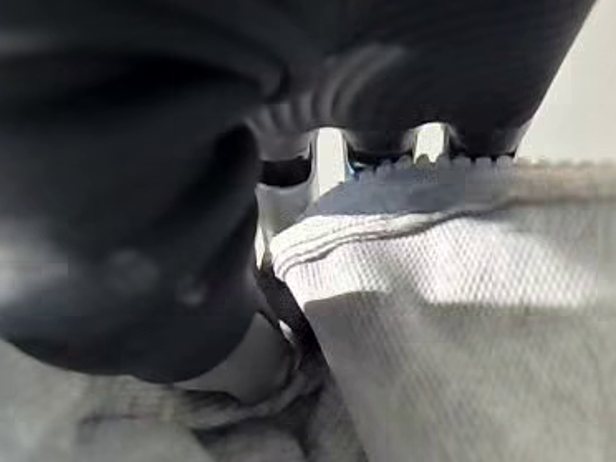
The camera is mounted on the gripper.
As far as I can tell, the spot at (262, 63) is 54 mm from the camera.
Given the spot at (302, 239) and the spot at (469, 293), the farther one from the lens is the spot at (302, 239).
The distance between the lens and the spot at (394, 277) is 87 mm.
The camera's distance to the spot at (436, 313) comes out to 81 mm.
Between the spot at (394, 277) and the spot at (302, 239), the distance is 24 mm.
Measured point to point, the spot at (436, 313) and the spot at (469, 293) are 7 mm apart.
